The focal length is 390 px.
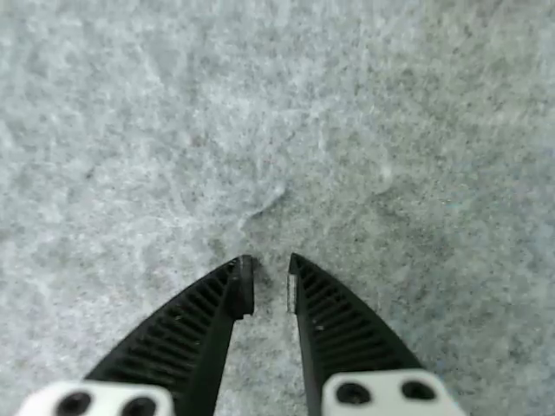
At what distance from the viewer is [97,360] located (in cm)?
14.4

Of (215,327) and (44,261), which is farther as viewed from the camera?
(44,261)

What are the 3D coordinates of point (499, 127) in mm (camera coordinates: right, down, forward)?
(77, -25, 131)

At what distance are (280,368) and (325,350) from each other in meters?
0.068

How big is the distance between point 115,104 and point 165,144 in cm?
1.9

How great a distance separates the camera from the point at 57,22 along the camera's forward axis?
119 millimetres

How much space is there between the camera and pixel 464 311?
14.4 centimetres

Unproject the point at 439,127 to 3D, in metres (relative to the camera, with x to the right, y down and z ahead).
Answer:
(0.057, -0.025, 0.131)

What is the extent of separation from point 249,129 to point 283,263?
0.048 metres

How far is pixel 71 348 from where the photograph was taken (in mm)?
142

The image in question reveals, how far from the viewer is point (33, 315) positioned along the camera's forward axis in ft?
0.454

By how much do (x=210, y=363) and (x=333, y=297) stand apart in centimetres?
3.6

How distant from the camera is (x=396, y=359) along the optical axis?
8.4 cm

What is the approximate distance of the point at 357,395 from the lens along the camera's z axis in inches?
2.96

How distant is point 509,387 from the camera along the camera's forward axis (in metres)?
0.149

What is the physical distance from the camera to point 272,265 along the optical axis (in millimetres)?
139

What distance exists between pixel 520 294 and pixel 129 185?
142 mm

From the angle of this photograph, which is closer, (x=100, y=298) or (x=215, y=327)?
(x=215, y=327)

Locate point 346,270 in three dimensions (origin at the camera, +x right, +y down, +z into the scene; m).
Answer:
(0.028, 0.024, 0.141)
